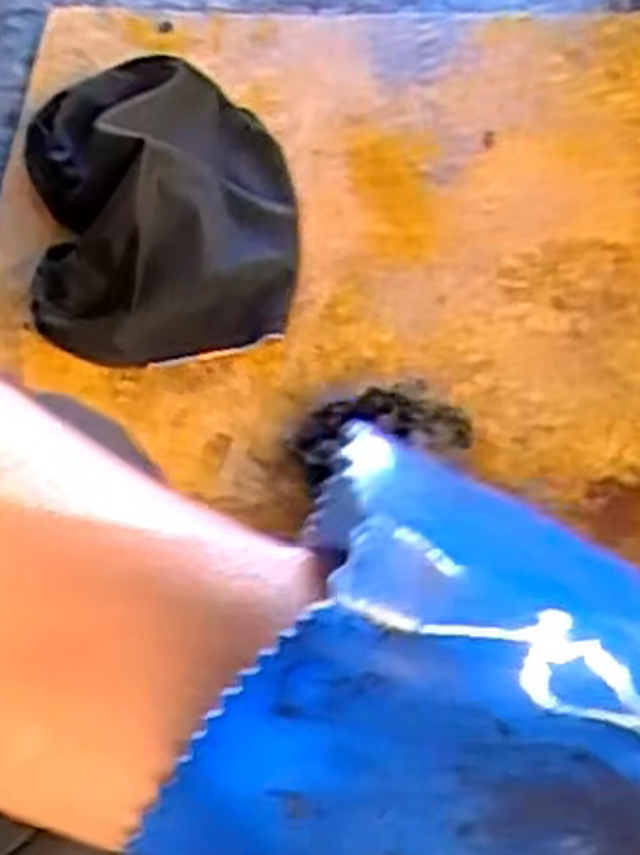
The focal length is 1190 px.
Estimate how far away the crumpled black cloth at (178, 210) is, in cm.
100.5
